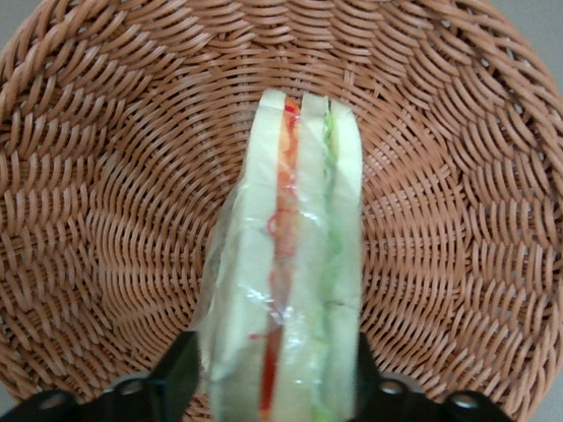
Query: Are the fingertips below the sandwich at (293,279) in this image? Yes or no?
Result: Yes.
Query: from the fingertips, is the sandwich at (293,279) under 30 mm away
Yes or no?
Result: No.
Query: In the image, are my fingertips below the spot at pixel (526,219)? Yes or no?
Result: Yes.
